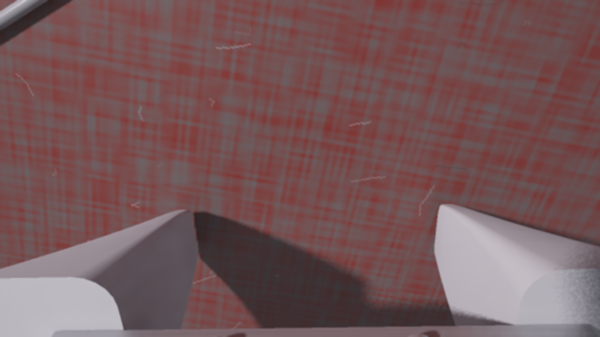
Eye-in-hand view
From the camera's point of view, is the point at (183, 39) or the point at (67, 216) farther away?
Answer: point at (67, 216)
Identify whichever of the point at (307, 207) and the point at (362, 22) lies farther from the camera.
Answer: point at (307, 207)
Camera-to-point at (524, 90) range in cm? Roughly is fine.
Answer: 11
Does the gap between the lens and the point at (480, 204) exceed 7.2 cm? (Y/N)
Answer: Y
